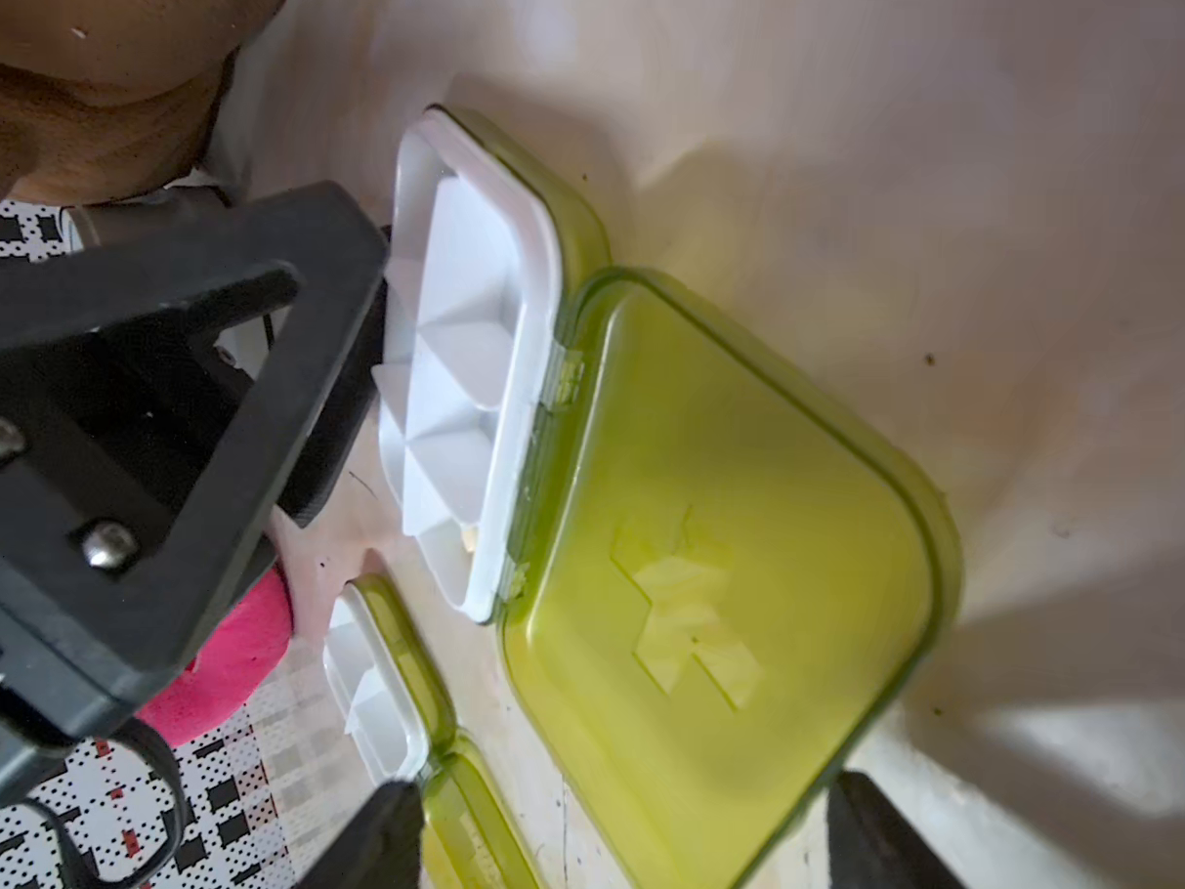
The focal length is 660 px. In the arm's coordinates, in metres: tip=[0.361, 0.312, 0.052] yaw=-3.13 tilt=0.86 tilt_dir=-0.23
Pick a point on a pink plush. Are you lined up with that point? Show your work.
Pink plush: at (247, 646)
Spot straight below the gripper: (775, 715)
Gap right in the image ≈ -0.296 m
Gap up in the image ≈ -0.111 m (as if seen from straight overhead; perspective puts the point's pixel above the landing spot)
Image right, in the arm's axes = (cos(yaw), sin(yaw)) = (cos(-3.13), sin(-3.13)) = (-1.000, -0.012)
Image up, in the arm's axes = (-sin(yaw), cos(yaw)) = (0.012, -1.000)
Move = gap right · image right + gap up · image up = -0.296 · (-1.000, -0.012) + (-0.111) · (0.012, -1.000) = (0.295, 0.115) m
New position = tip + move = (0.361, 0.312) + (0.295, 0.115) = (0.656, 0.427) m
Length of the move = √(0.295² + 0.115²) = 0.317 m
Lined up (within 0.02 m)? 0.317 ≥ 0.02, so no
